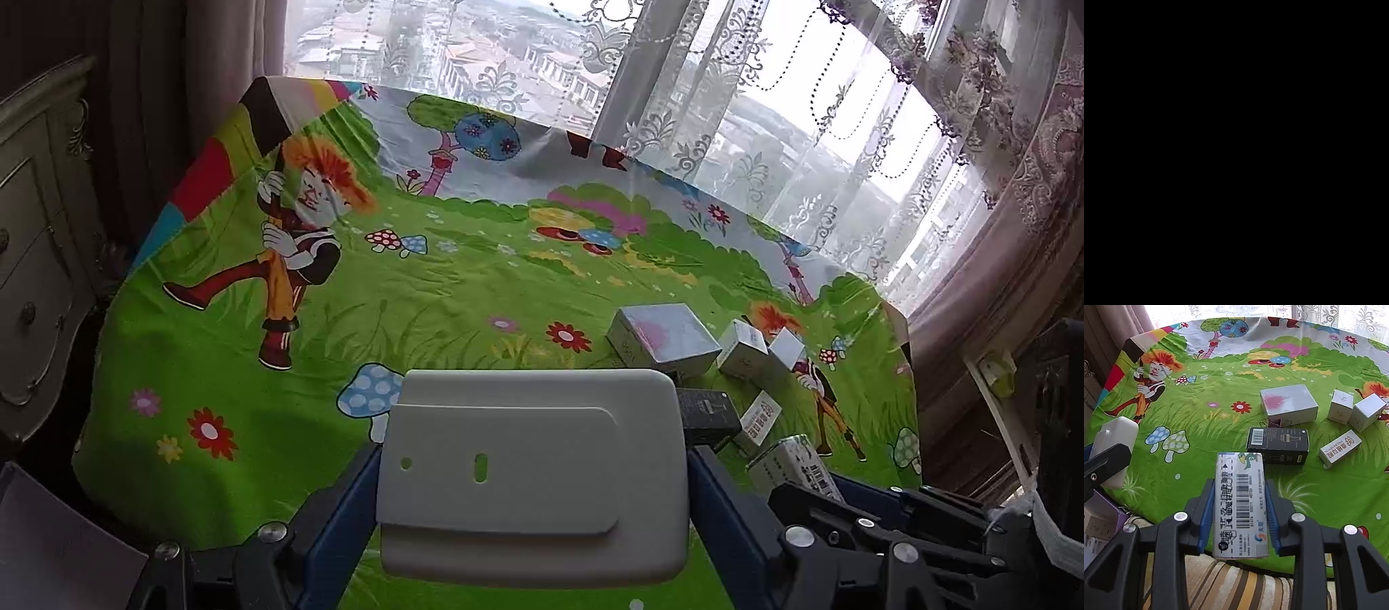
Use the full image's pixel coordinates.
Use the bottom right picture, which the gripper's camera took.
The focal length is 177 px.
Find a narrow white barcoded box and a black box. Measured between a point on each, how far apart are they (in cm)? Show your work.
Narrow white barcoded box: at (1241, 506), depth ≈ 10.1 cm
Black box: at (1278, 445), depth ≈ 23.1 cm
Difference in the image plane ≈ 5.8 cm
Depth difference = 23.1 − 10.1 = 13.0 cm
Total distance = √(difference in the image plane² + depth difference²) = √(5.8² + 13.0²) = 14.2 cm
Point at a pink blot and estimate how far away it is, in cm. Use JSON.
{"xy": [1273, 402], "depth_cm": 28.7}
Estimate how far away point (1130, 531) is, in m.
0.059
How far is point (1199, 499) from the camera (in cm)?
9.2
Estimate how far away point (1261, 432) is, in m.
0.248
